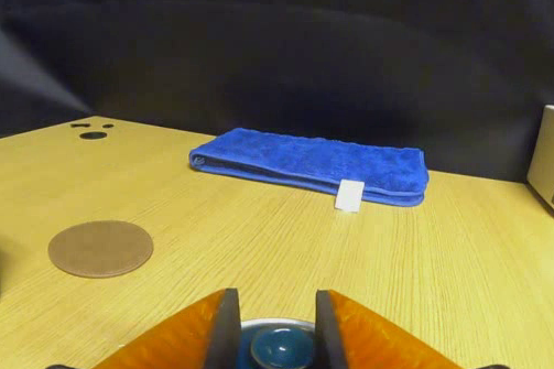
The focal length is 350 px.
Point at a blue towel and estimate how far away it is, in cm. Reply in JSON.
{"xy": [308, 162], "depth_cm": 56.1}
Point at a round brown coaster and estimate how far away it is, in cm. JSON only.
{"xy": [98, 248], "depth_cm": 28.1}
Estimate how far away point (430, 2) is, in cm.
48.7
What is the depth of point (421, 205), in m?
0.466
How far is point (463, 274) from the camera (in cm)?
28.9
